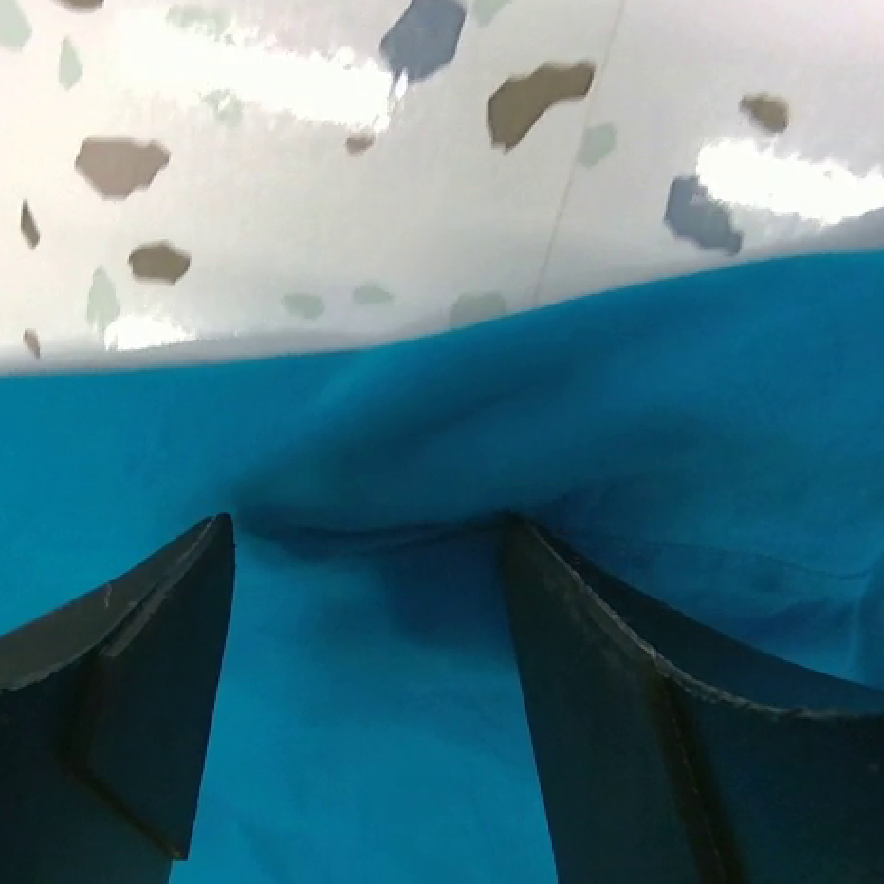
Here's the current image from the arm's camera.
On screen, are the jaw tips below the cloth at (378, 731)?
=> no
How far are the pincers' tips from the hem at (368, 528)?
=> 8 mm
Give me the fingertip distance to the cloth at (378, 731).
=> 62 mm
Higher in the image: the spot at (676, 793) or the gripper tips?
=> the gripper tips
